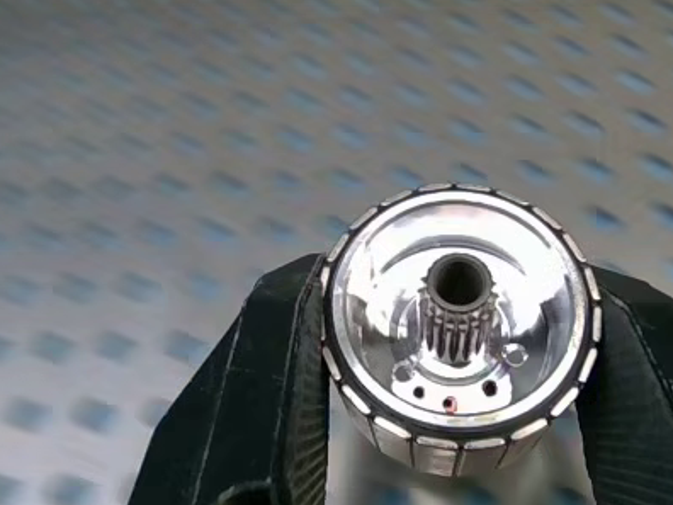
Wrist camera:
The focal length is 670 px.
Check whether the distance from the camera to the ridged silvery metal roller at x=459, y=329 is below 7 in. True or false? true
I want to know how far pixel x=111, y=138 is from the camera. 19.0 cm
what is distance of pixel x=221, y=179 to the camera 17.4 cm
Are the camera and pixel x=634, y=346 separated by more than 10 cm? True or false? false
